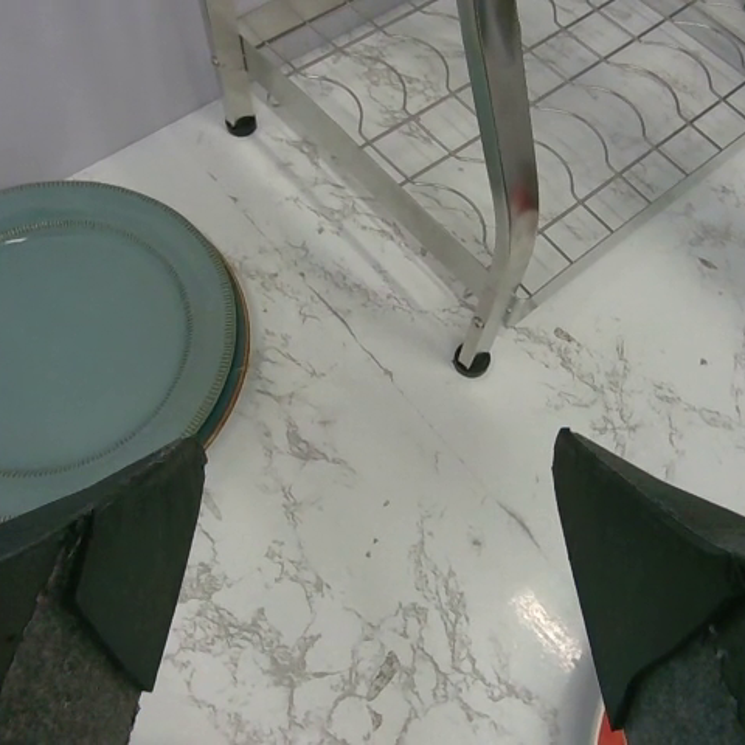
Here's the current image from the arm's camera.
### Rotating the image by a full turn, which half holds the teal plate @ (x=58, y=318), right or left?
left

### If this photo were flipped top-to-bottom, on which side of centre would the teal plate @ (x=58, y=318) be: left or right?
left

